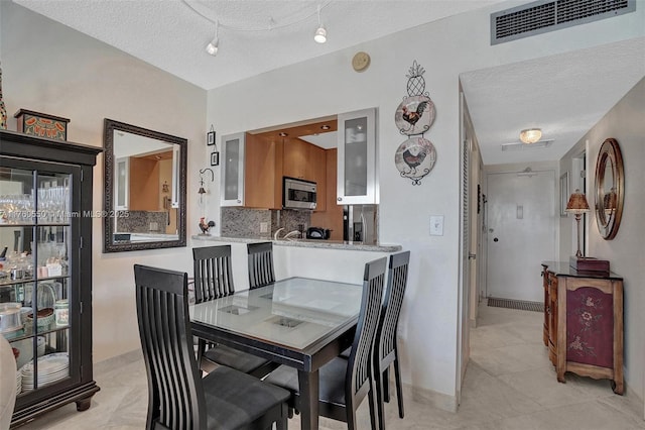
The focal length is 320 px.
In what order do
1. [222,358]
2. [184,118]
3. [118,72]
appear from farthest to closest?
[184,118] > [118,72] > [222,358]

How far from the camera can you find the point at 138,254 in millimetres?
2883

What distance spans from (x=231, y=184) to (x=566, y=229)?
4.43 metres

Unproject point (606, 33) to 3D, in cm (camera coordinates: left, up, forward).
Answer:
(-159, 101, 179)

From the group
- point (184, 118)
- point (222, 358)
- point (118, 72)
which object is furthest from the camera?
point (184, 118)

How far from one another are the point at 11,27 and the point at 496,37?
3.21 m

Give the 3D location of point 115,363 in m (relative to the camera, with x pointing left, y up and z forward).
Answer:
(1.75, -1.25, 2.69)

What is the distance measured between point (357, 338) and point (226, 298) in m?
1.00

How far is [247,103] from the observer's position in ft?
10.7

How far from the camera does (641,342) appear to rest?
2176 millimetres

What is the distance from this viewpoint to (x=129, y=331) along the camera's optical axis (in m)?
2.82

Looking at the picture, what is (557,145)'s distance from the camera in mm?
3936

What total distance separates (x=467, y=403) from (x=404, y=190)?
155cm

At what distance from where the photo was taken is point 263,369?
1.84m

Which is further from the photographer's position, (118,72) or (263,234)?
(263,234)

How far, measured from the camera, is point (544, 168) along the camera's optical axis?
15.8 ft

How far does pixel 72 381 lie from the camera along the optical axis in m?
2.04

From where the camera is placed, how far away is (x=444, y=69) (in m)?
2.21

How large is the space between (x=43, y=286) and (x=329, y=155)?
3.81 metres

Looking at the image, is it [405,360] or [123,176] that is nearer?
[405,360]

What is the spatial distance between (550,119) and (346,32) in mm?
2081

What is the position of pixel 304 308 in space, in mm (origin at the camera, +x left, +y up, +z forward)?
(103, -546, 1864)

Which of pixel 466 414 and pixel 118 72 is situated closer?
pixel 466 414
